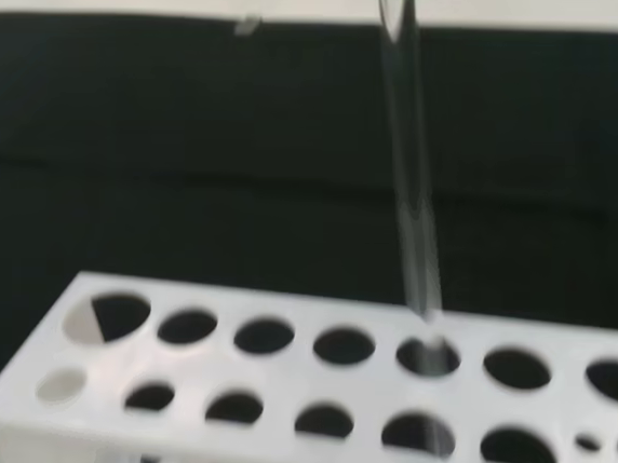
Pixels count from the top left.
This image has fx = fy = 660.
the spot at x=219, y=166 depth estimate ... 50.3 centimeters
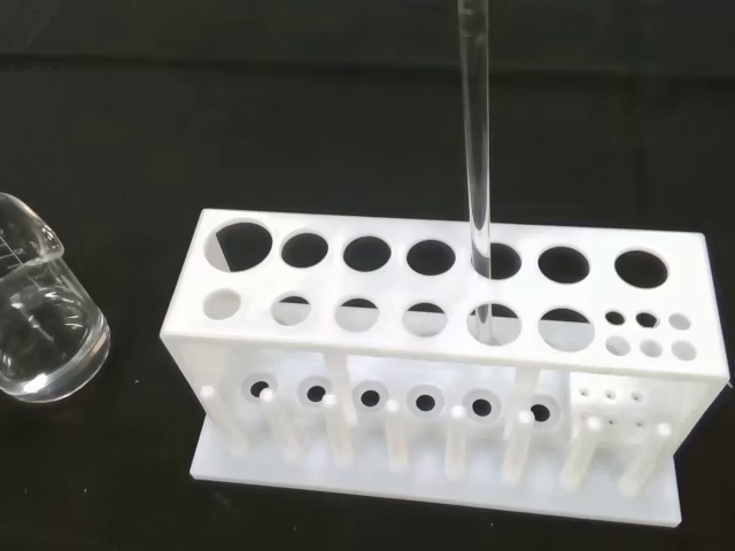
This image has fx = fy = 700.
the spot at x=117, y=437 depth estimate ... 36.4 centimeters
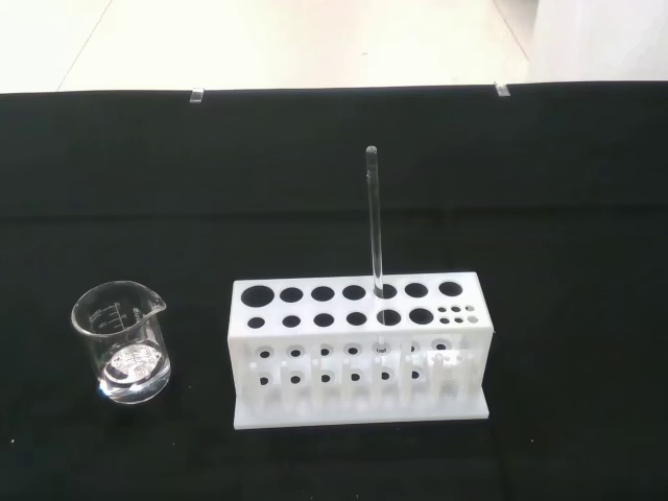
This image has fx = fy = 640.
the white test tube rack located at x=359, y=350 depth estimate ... 56.8 centimeters
